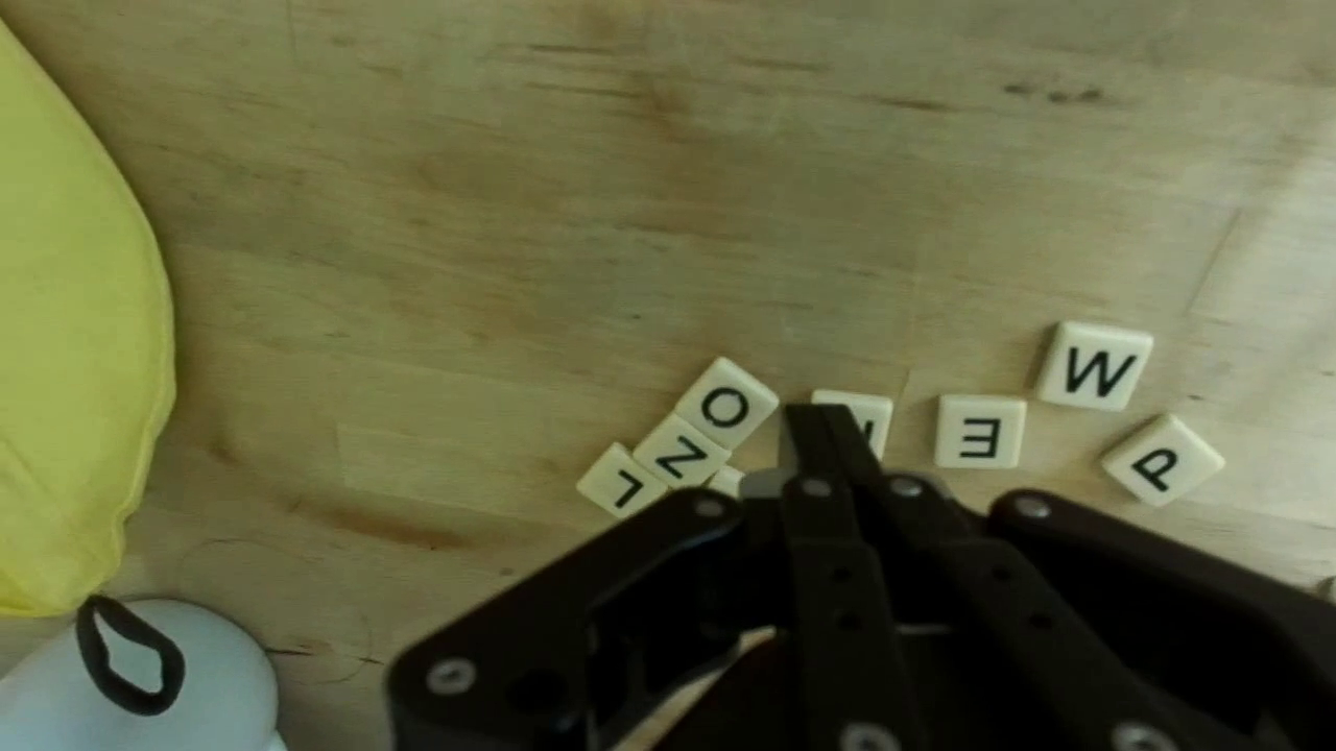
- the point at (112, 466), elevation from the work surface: 3.2 cm
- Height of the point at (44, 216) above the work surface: 2.4 cm
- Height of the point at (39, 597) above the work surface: 5.4 cm
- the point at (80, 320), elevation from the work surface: 2.7 cm
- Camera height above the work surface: 16.0 cm
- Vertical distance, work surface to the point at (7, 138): 2.1 cm
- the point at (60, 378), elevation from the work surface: 3.5 cm
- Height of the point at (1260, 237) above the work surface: 0.0 cm
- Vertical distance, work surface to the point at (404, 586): 0.0 cm
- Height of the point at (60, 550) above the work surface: 4.8 cm
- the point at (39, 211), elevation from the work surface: 2.4 cm
